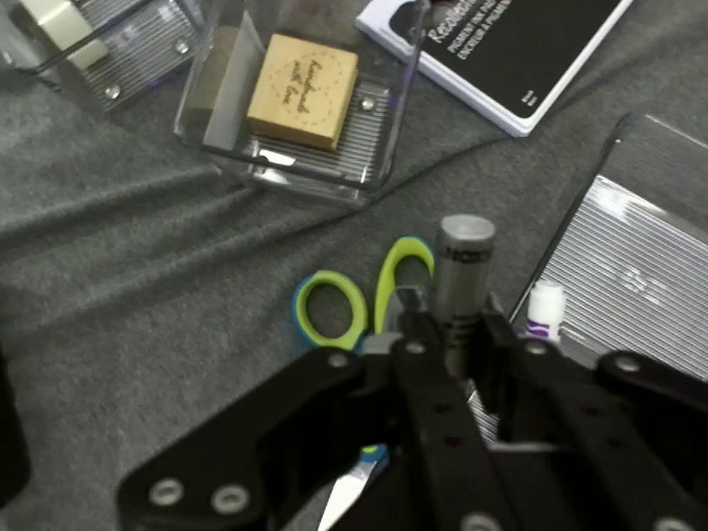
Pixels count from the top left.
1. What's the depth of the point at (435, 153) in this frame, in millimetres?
310 mm
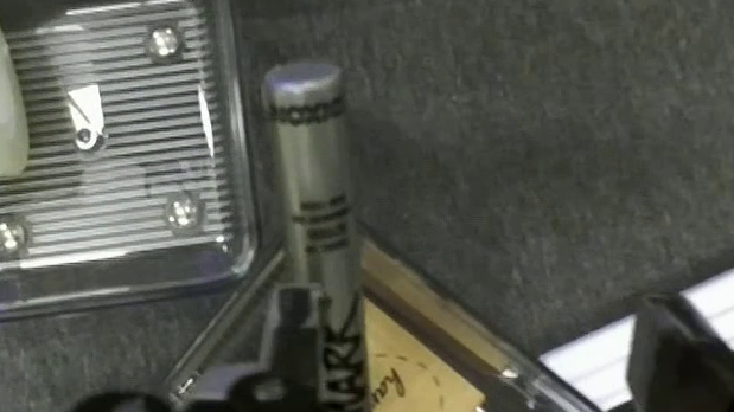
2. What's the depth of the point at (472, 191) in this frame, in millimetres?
260 mm
